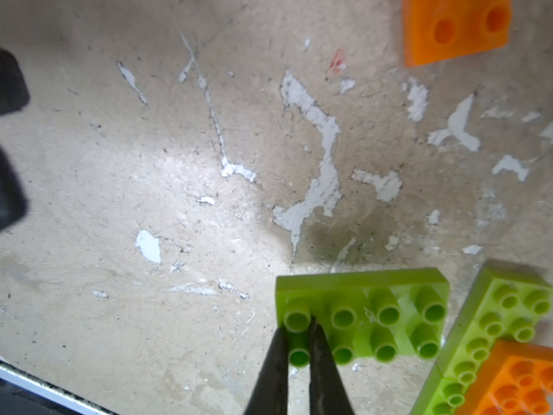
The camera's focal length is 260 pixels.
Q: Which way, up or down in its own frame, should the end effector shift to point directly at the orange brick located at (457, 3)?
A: up
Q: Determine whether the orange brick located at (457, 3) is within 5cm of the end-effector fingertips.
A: no
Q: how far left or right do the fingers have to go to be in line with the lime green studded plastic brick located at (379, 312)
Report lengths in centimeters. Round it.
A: right 3cm
